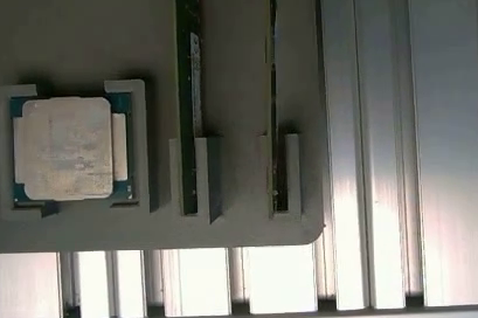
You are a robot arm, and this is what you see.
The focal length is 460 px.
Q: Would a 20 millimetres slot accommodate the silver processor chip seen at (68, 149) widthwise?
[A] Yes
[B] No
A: [B] No
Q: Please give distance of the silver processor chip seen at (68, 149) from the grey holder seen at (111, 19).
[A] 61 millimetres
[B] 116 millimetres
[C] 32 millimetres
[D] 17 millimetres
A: [A] 61 millimetres
